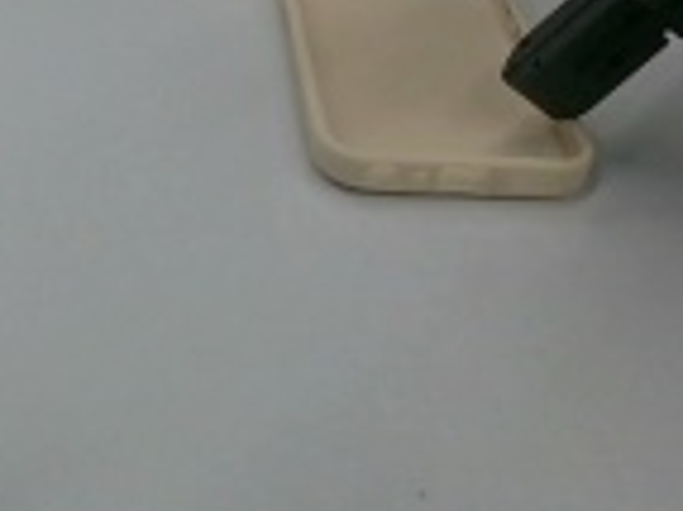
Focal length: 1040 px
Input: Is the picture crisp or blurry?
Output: Blurry
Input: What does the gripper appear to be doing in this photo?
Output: Handling a phone case
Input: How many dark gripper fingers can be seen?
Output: One
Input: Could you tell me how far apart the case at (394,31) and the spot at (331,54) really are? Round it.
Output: Approx. 3 cm.
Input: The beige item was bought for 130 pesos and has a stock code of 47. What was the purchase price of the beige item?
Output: 130 pesos
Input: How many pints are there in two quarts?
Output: Four pints
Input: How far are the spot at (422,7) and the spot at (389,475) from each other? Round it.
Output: Approx. 21 cm.
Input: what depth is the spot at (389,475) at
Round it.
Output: Approx. 23 cm.
